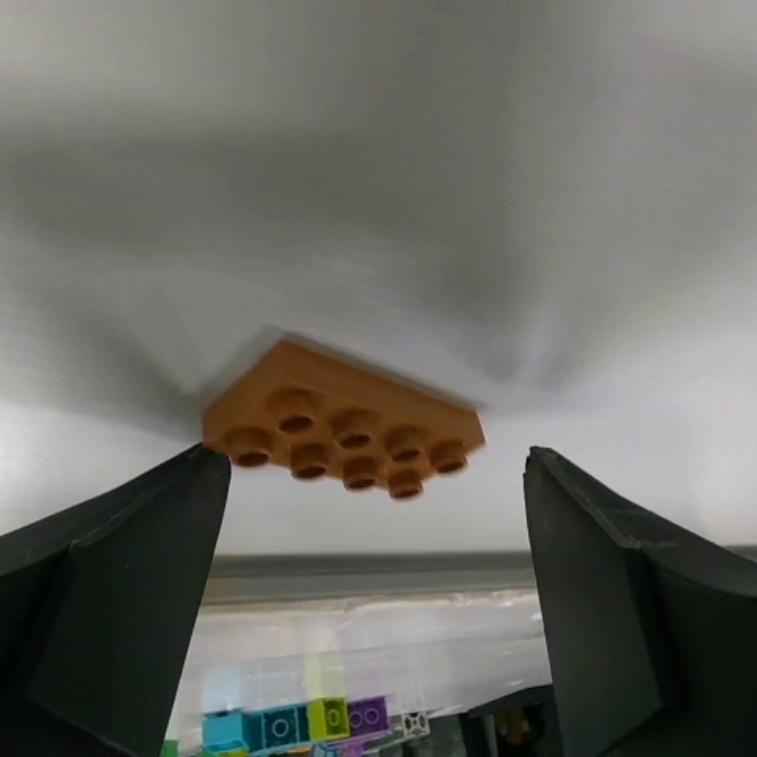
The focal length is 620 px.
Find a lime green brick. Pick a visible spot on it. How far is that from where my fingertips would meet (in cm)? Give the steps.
Where the fingertips would meet: at (367, 453), depth ≈ 14.9 cm
Lime green brick: at (327, 713), depth ≈ 55.5 cm
Ahead = object depth - fingertip depth = 55.5 - 14.9 = 40.6 cm
Right of the fingertips ≈ -5.3 cm
Down from the fingertips ≈ 28.0 cm
Straight-line distance = sqrt(ahead^2 + right^2 + down^2) = sqrt(40.6^2 + (-5.3)^2 + 28.0^2) = 49.6 cm
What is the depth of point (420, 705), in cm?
75.4
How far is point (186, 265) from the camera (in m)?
0.102
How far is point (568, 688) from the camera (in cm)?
10.5
